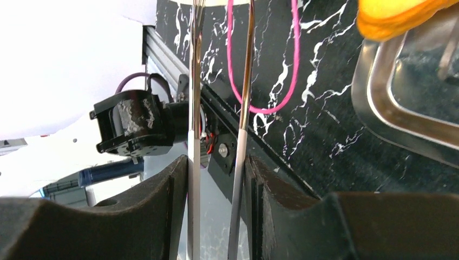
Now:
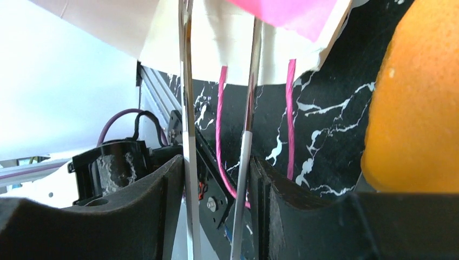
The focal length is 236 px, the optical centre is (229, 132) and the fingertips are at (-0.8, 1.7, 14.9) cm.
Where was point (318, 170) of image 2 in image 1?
[321, 78]
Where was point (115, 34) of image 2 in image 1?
out of view
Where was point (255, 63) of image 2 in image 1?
out of view
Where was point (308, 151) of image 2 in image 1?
[312, 64]
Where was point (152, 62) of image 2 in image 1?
out of view
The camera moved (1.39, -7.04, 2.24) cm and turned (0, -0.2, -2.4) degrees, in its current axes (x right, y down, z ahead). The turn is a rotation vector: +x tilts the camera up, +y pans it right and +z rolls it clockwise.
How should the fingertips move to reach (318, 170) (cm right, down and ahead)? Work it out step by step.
Match in image 1: (321, 78)
Lens distortion: small
With the camera's turn undone = (321, 78) rotated by (0, 0.2, 2.4) degrees = (324, 82)
Shift in y = 82 - 170 = -88 px
Pixels from centre = 82 - 132 = -50 px
Depth = (focal length * move down - pixels from centre * move ahead) / shift = (236 * (-7.04) - (-50) * 2.24) / (-88) = (-1661.44 - (-112)) / (-88) = -1549.44 / (-88) = 17.6 cm
Right of the camera = (x - centre x) * depth / focal length = (318 - 229) * 17.6 / 236 = 6.6 cm
Down from the camera = (y - centre y) * depth / focal length = (170 - 132) * 17.6 / 236 = 2.8 cm
Offset = (right, down, depth) - fingertips = (6.6, 2.8, 17.6) - (-0.8, 1.7, 14.9) = (7.4, 1.1, 2.7) cm
Between the fingers? no
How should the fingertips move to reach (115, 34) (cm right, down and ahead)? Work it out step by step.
Match in image 1: out of view, so can't triangulate
Estimated depth ~ 16.3 cm
Right of the camera ~ -8.0 cm
Down from the camera ~ -6.9 cm
Offset = (right, down, depth) - fingertips = (-8.0, -6.9, 16.3) - (-0.8, 1.7, 14.9) = (-7.2, -8.6, 1.4) cm
Between the fingers? no
